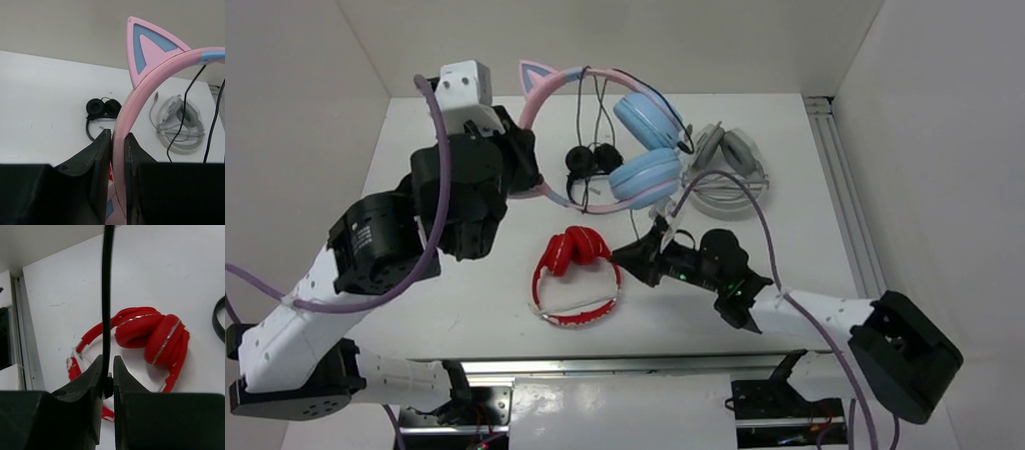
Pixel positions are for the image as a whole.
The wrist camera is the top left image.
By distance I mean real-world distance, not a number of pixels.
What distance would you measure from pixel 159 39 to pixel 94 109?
0.539 meters

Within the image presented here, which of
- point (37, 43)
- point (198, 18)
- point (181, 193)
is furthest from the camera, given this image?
point (37, 43)

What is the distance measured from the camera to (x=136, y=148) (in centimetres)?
10.4

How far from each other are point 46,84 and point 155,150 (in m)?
0.481

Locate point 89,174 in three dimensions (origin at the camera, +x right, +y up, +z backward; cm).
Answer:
(-0.8, -2.3, -6.8)

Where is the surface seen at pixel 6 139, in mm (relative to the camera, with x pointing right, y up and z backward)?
(-326, -82, -586)

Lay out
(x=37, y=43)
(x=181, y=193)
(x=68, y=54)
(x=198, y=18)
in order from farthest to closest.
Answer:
(x=68, y=54) > (x=37, y=43) > (x=198, y=18) > (x=181, y=193)

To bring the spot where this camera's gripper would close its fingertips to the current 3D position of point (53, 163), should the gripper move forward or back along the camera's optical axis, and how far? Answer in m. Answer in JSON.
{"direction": "forward", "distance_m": 0.426}

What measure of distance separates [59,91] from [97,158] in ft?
2.162

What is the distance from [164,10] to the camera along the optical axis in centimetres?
59.9

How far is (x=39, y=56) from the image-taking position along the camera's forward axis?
778 millimetres

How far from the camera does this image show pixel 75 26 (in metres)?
0.659

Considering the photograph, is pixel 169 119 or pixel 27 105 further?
pixel 169 119

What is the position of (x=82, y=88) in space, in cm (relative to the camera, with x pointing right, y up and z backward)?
(-11.7, 9.4, -74.3)

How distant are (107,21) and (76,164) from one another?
25.75 inches

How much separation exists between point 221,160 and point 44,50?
84.0 centimetres

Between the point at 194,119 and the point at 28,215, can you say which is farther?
the point at 194,119

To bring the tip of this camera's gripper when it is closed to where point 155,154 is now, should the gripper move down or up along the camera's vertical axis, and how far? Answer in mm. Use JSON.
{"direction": "down", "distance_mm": 137}

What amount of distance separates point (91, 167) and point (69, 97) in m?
0.656

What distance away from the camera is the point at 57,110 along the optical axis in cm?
67.1

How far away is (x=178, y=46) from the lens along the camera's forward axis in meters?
0.134

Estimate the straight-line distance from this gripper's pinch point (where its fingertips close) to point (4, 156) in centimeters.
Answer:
53.3

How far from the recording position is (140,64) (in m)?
0.130

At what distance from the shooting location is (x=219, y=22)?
2.080 feet

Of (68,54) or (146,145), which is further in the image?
(68,54)

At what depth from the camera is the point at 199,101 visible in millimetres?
853

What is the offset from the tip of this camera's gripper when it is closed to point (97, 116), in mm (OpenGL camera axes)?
(-57, 2, -511)
